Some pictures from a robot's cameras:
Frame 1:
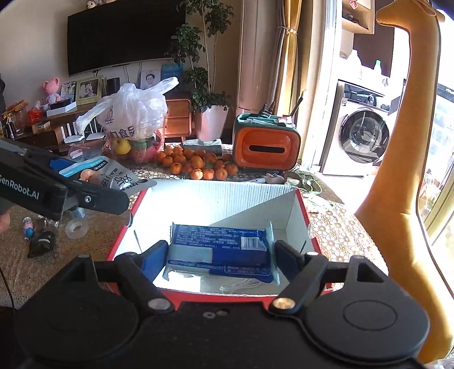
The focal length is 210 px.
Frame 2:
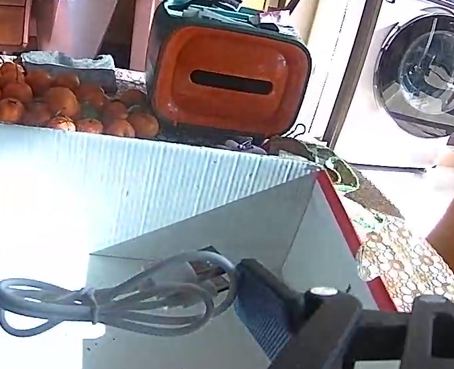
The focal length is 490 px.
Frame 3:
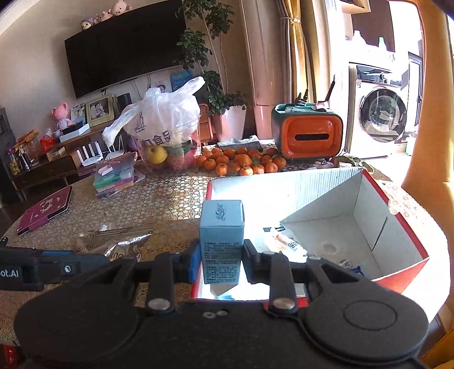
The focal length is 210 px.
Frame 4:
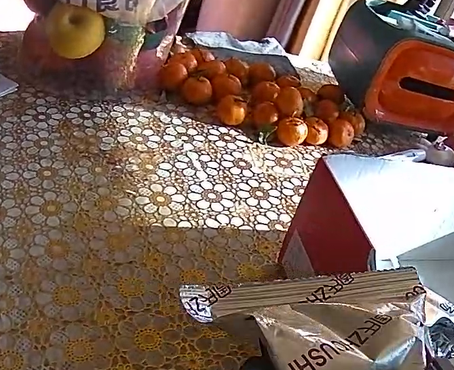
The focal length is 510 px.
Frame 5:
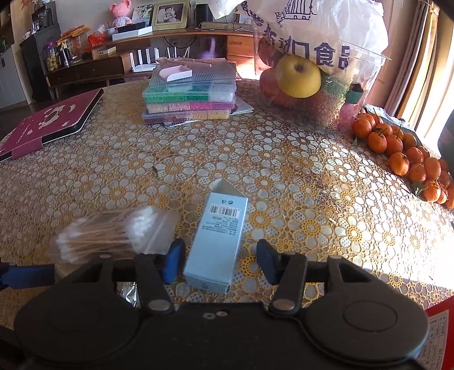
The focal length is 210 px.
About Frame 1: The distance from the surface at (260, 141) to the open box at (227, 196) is 9.7 in.
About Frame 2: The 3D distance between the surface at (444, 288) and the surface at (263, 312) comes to 16.8 in.
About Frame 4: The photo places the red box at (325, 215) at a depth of 13.4 in.
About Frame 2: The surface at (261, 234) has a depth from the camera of 16.1 in.
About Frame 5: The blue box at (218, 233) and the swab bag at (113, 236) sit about 2.9 in from each other.
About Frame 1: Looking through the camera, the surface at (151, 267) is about 4.1 in away.
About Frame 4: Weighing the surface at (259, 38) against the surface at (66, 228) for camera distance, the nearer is the surface at (66, 228).
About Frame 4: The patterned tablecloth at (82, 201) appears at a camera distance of 16.6 in.
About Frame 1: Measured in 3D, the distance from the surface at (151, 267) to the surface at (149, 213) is 11.0 in.
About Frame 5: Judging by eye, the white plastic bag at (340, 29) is 6.1 in from the camera.
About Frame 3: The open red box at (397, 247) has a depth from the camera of 8.3 in.
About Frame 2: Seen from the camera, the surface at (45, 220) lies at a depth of 14.4 in.
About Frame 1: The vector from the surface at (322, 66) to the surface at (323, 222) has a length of 49.9 in.
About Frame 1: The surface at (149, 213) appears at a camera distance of 14.4 in.
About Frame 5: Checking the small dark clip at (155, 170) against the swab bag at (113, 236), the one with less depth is the swab bag.
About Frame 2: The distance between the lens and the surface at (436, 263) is 20.2 in.
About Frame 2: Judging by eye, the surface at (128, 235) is 15.2 in from the camera.
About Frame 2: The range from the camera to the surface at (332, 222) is 13.7 in.
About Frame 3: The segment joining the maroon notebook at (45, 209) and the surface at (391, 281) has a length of 34.1 in.
